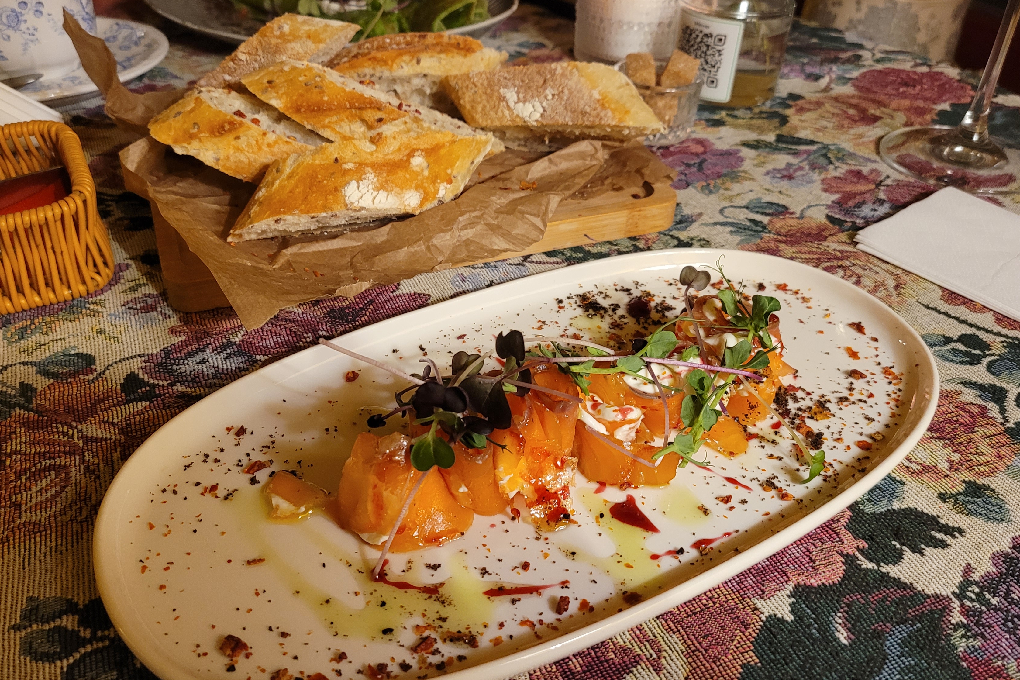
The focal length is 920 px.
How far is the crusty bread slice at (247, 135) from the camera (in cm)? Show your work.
Edges: (149, 124), (325, 141)
Physical span ≈ 8.3 cm
Span in the image = √((325 − 149)² + (141 − 124)²) = 177 px
Depth = focal length × physical span ÷ span in the image = 920 × 8.3 ÷ 177 = 43.1 cm
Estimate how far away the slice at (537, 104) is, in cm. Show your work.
Edges: (441, 80), (661, 129)
Physical span ≈ 11.6 cm
Span in the image = √((661 − 441)² + (129 − 80)²) = 225 px
Depth = focal length × physical span ÷ span in the image = 920 × 11.6 ÷ 225 = 47.4 cm
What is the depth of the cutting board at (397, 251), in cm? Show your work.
Edges: (129, 189), (676, 192)
Physical span ≈ 26.4 cm
Span in the image = √((676 − 129)² + (192 − 189)²) = 547 px
Depth = focal length × physical span ÷ span in the image = 920 × 26.4 ÷ 547 = 44.4 cm
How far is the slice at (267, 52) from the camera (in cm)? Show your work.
Edges: (198, 80), (350, 41)
Physical span ≈ 8.3 cm
Span in the image = √((350 − 198)² + (80 − 41)²) = 157 px
Depth = focal length × physical span ÷ span in the image = 920 × 8.3 ÷ 157 = 48.6 cm
